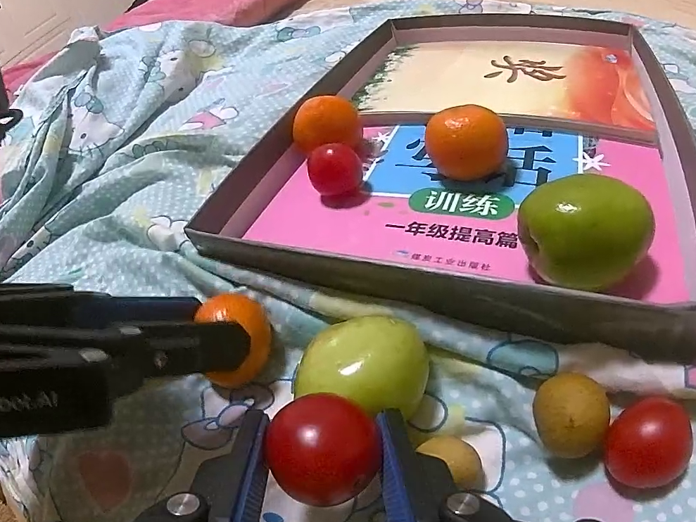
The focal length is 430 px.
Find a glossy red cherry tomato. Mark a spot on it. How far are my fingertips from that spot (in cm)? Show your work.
Where the fingertips would meet: at (329, 430), depth ≈ 12.9 cm
Glossy red cherry tomato: at (323, 449), depth ≈ 9.9 cm
Forward = object depth - fingertip depth = 9.9 - 12.9 = -3.0 cm
Right of the fingertips ≈ -0.2 cm
Down from the fingertips ≈ -0.4 cm
Total distance = sqrt(forward^2 + right^2 + down^2) = sqrt((-3.0)^2 + (-0.2)^2 + (-0.4)^2) = 3.0 cm
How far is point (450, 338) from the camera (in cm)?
14.4
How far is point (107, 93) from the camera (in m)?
0.387
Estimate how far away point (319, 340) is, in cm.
14.6
